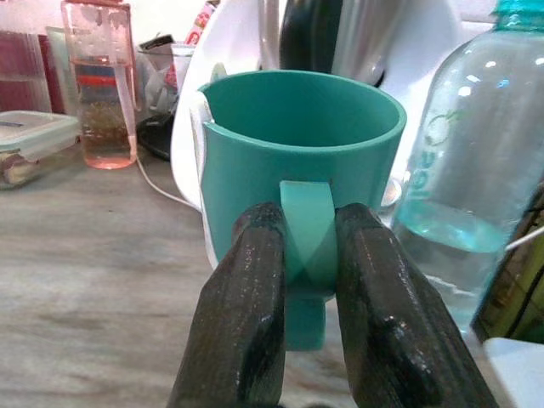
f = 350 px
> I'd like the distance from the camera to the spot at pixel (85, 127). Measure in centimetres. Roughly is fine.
47 cm
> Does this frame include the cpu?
no
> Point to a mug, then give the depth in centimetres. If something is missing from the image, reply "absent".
(299, 178), 10 cm
